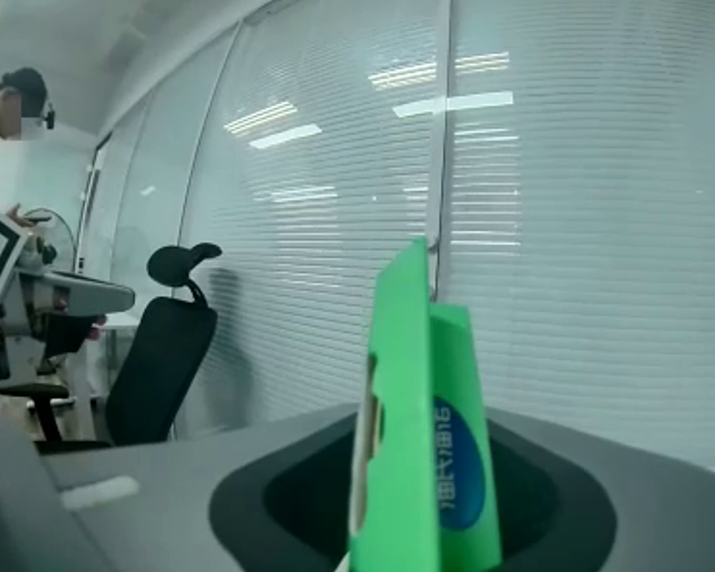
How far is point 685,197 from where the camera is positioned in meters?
0.306

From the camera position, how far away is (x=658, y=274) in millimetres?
345

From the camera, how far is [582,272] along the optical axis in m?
0.423

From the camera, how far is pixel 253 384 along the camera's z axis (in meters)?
0.901

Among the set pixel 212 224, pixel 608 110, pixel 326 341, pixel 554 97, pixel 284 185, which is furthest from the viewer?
pixel 212 224

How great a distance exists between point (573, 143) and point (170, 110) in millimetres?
1881

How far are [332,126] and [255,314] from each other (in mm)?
593

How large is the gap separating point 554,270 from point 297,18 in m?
1.244

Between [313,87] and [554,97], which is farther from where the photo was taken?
[313,87]

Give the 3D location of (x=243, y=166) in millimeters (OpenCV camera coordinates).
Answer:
(-400, -398, 944)

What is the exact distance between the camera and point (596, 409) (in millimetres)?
405

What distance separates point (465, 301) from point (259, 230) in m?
0.649

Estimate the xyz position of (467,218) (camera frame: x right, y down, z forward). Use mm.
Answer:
(218, -135, 544)

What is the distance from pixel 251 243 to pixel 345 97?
1.699ft

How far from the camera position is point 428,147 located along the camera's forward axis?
0.586 metres

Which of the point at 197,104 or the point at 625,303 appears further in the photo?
the point at 197,104

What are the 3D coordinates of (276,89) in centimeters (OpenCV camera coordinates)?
(-30.4, -66.6, 88.5)

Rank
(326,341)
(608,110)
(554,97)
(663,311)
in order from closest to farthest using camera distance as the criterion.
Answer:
(663,311)
(608,110)
(554,97)
(326,341)

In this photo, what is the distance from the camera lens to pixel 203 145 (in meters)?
1.112

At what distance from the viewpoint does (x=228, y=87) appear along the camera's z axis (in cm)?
106.0

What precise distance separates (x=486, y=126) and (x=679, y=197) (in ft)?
1.358

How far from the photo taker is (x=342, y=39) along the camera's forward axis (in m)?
0.743

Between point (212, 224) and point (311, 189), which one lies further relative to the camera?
point (212, 224)
